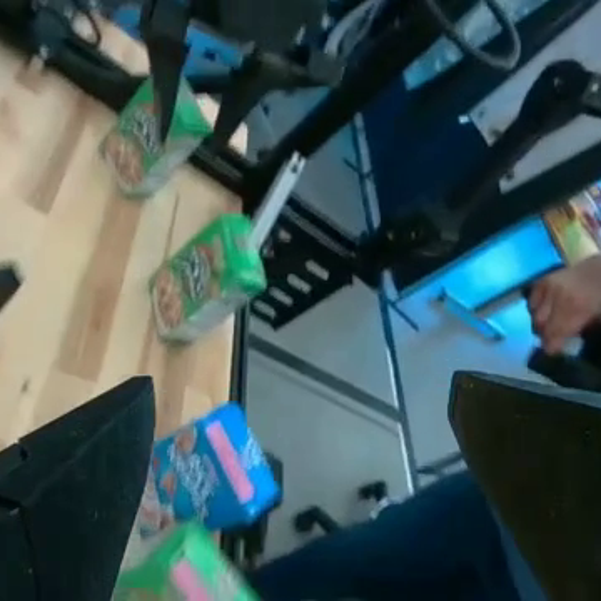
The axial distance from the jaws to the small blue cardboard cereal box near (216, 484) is 21 centimeters.
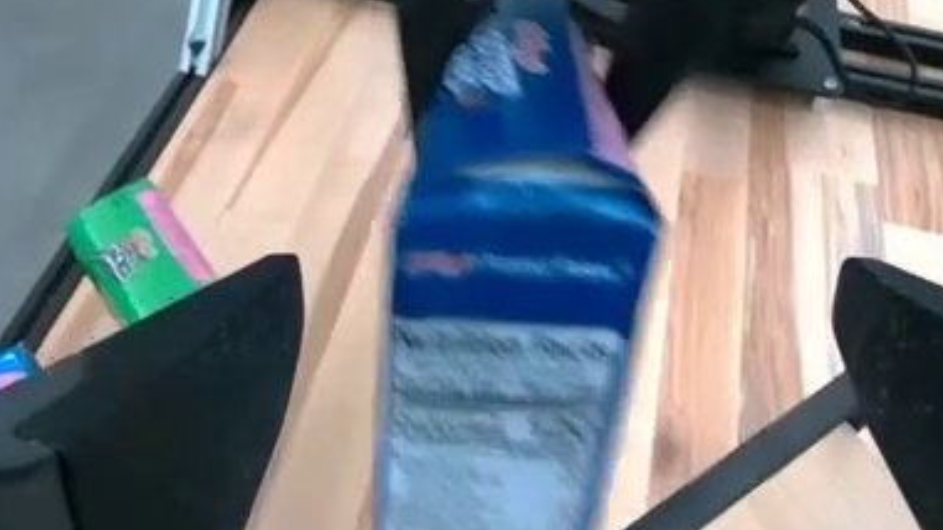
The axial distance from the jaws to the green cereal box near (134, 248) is 18 centimeters.
